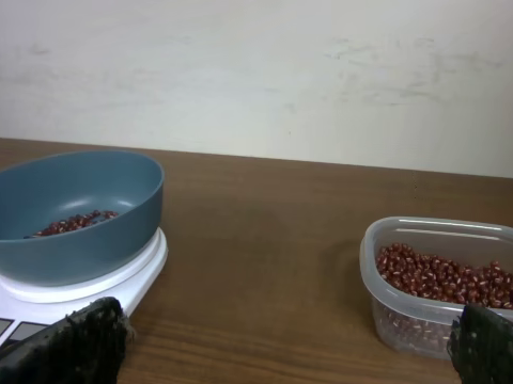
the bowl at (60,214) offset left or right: Left by 26 centimeters
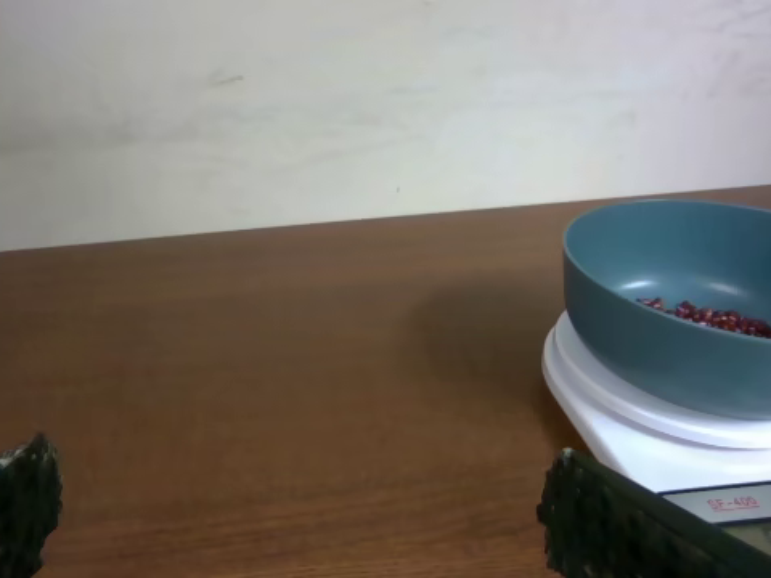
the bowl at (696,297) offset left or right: Right by 27 centimeters
